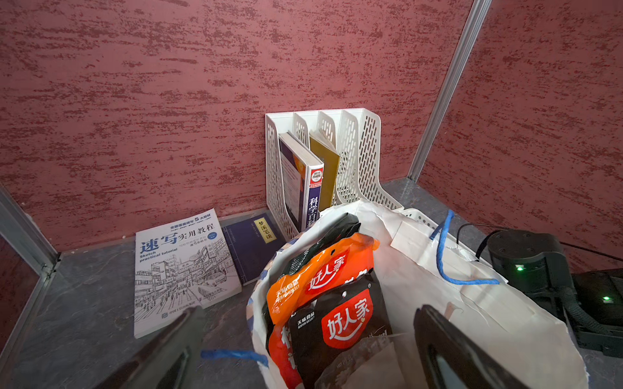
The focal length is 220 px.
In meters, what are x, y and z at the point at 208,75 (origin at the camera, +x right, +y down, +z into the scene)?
(-0.215, -0.235, 0.465)

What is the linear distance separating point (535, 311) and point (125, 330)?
1.943 ft

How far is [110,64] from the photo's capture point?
393 mm

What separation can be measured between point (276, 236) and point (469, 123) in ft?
2.442

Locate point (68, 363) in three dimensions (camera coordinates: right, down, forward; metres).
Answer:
(-0.386, 0.257, 0.350)

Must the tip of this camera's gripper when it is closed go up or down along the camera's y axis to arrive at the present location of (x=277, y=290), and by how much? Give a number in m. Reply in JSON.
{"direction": "down", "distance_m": 0.043}

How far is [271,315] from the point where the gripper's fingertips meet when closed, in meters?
0.142

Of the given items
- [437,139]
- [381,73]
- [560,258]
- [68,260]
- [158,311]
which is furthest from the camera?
[437,139]

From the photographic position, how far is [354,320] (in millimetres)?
309

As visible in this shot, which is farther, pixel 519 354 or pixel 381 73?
pixel 381 73

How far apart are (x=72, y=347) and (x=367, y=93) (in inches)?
32.98

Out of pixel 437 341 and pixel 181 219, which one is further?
pixel 181 219

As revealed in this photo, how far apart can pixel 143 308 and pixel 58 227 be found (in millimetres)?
299

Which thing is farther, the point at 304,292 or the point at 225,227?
the point at 225,227

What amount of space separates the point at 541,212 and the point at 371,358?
2.258 feet

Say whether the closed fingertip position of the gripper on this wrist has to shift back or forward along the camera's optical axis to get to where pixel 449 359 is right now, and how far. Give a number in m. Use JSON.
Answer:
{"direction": "back", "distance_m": 0.022}

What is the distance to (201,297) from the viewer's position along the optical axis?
0.442 meters

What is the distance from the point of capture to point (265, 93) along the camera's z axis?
0.538m

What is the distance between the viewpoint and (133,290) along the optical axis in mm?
452

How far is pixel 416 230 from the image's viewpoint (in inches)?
11.62

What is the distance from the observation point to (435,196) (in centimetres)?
91.9

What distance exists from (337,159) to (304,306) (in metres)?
0.322

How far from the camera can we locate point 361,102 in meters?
0.676

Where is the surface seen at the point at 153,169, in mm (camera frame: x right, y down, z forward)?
(-369, -52, 520)

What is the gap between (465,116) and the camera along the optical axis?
76.4 centimetres

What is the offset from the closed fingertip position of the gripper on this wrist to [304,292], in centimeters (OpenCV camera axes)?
(-0.6, 6.2, 16.8)

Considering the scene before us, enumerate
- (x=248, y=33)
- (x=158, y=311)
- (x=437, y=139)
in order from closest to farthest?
(x=158, y=311) < (x=248, y=33) < (x=437, y=139)
